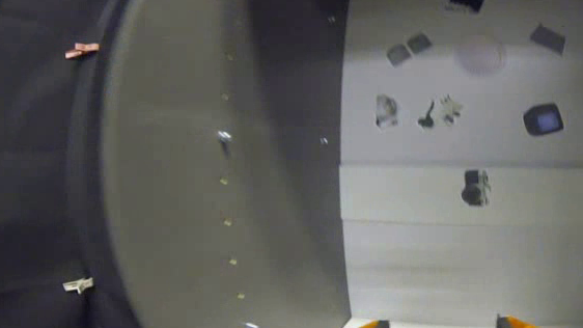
the white back panel near column 482, row 251–the cabinet near column 207, row 137 distance (cm): 29.8
nearer item, the cabinet near column 207, row 137 vs the white back panel near column 482, row 251: cabinet
the spot at column 547, row 12 camera depth (cm): 26.7
the spot at column 483, row 133 range from camera (cm): 30.8
3D dist the spot at column 408, row 147 to the spot at column 547, row 12 (cm): 24.6
Euclidean the spot at column 320, row 323–the spot at column 423, row 262 (cm): 14.0
the spot at column 423, row 262 distance to camera (cm): 34.2
distance camera to the spot at column 408, row 147 (cm): 35.0
